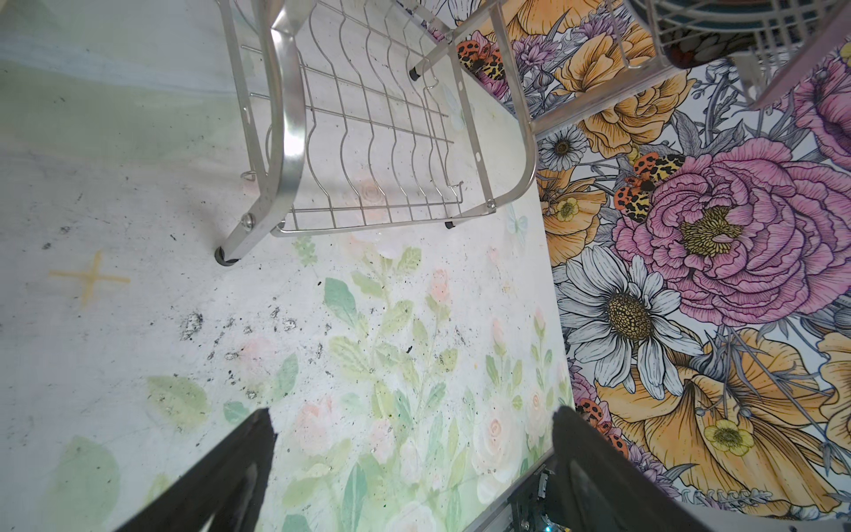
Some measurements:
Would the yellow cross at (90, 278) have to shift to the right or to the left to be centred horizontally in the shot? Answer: right
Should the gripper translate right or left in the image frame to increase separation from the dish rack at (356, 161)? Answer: right
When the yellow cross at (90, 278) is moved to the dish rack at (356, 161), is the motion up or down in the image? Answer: up
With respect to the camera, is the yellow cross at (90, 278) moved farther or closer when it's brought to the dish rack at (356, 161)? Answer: farther
